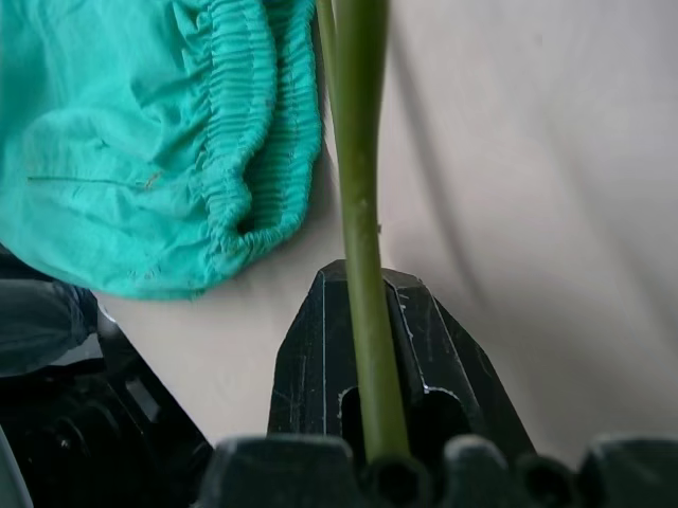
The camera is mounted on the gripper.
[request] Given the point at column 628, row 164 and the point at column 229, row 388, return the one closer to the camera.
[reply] The point at column 628, row 164.
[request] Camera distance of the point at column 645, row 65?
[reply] Roughly 8.3 centimeters.
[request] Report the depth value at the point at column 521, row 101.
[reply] Roughly 9.6 centimeters.
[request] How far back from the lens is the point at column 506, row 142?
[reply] Roughly 9.9 centimeters.
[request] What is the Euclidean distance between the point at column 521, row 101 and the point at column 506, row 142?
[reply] Roughly 1.0 centimeters.
